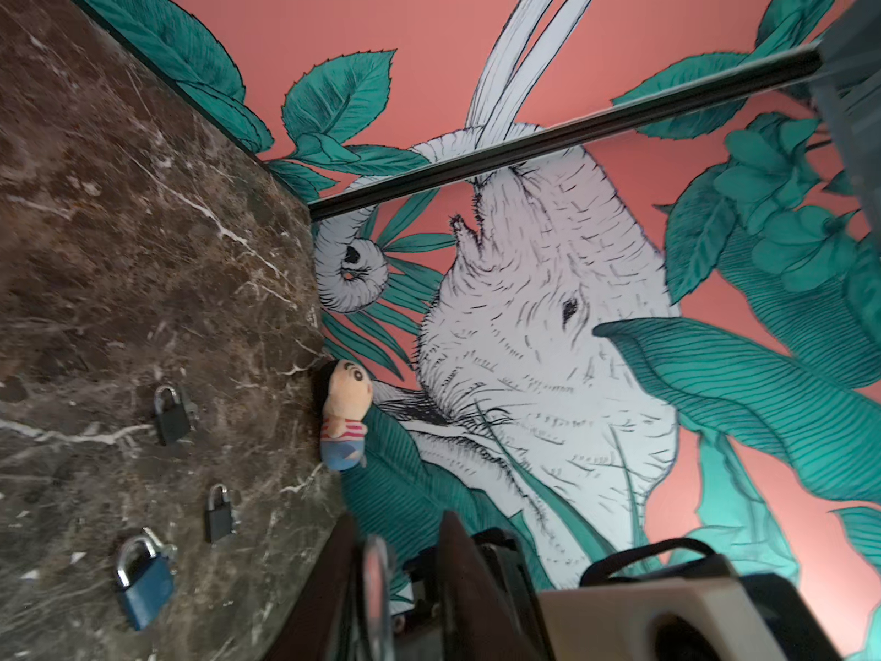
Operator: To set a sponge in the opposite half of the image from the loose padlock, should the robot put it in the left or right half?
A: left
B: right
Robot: B
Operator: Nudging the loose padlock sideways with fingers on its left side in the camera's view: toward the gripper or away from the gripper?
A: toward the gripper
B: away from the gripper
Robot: A
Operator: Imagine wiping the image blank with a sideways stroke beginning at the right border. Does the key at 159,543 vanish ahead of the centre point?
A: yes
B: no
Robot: B
